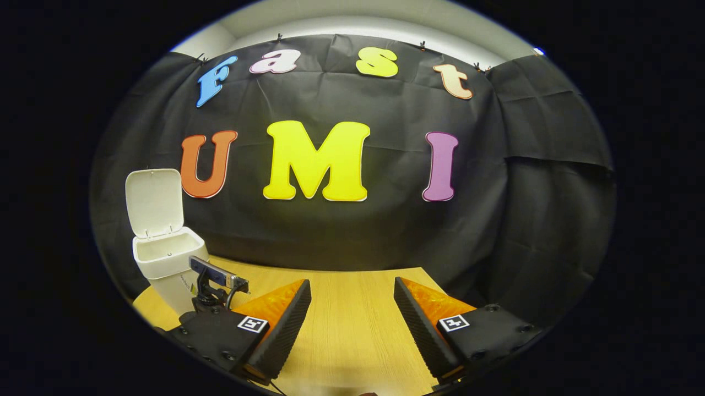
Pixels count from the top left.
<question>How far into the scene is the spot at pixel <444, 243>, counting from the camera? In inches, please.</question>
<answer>27.5 inches</answer>
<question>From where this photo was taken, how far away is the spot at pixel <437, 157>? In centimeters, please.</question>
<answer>61.5 centimeters</answer>
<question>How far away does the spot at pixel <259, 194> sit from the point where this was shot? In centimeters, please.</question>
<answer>57.0 centimeters</answer>
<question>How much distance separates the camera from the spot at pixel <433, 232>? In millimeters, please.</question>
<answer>681 millimeters</answer>
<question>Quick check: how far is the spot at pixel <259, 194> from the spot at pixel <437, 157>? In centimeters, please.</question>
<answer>69.3 centimeters</answer>
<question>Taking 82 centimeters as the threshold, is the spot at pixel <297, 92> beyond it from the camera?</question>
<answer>no</answer>
